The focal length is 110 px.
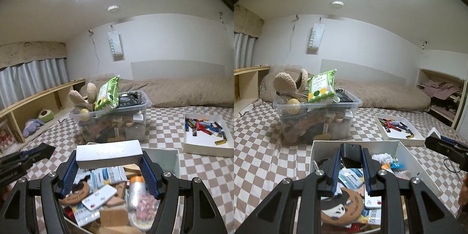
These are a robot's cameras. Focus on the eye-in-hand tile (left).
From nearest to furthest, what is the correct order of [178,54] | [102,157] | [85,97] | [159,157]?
[102,157], [159,157], [85,97], [178,54]

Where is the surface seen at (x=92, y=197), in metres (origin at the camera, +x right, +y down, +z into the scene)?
(-0.053, 0.182, 0.201)

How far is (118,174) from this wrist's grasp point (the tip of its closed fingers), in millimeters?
170

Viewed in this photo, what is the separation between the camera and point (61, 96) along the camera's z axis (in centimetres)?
115.5

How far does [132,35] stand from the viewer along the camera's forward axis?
95.8 cm

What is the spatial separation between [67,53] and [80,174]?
156.1 centimetres

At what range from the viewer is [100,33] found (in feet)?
3.40

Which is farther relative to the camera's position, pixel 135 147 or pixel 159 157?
pixel 159 157

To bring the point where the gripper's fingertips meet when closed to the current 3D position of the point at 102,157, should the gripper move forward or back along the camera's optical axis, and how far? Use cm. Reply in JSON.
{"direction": "back", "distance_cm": 3.3}

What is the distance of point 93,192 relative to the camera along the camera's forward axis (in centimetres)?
22.1

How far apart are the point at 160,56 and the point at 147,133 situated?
2.910 ft

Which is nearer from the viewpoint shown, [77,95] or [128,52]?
[77,95]

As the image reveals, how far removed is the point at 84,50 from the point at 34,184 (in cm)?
148.8

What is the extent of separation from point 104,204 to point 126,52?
4.158 ft

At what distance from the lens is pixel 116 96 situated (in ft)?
1.52

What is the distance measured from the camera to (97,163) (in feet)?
0.31

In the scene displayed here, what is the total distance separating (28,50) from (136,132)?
130.8 centimetres

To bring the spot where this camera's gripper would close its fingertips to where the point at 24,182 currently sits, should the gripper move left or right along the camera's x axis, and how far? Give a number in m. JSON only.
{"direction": "left", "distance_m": 0.057}

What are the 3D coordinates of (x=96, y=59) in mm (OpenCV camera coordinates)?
(-243, -702, 1209)

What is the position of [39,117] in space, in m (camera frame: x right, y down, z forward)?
(-0.689, -0.006, 0.819)

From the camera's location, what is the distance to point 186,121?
0.57 meters

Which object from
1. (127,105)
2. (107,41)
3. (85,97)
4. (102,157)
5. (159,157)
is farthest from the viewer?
(107,41)

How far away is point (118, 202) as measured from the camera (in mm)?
189

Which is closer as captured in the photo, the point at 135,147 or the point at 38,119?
the point at 135,147

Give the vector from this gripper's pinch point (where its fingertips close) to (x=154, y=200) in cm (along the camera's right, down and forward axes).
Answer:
(9.0, 12.9, 5.0)

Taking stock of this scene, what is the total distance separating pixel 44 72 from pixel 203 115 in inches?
60.10

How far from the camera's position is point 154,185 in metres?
0.06
